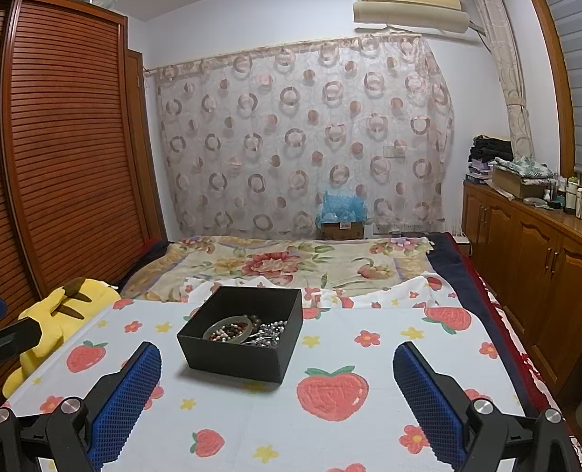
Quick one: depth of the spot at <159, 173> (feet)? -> 7 ft
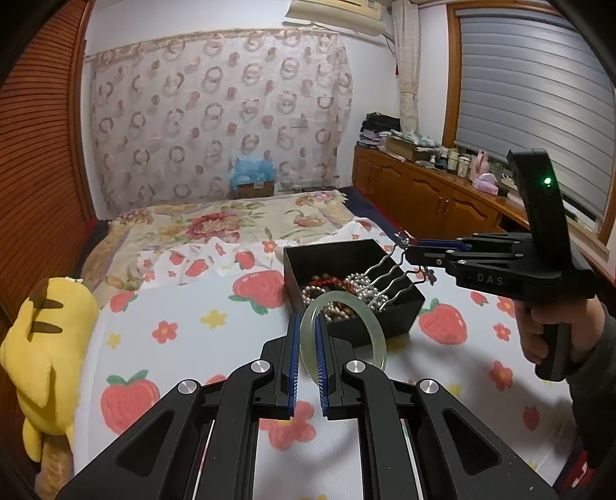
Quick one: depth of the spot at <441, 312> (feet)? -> 1 ft
